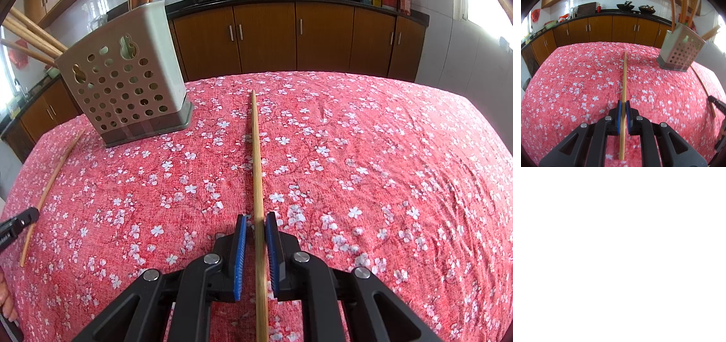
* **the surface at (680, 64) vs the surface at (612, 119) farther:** the surface at (680, 64)
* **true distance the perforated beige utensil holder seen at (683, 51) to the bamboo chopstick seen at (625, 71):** 17.5cm
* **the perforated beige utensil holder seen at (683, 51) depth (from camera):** 15.5cm
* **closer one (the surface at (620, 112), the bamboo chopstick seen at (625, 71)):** the surface at (620, 112)
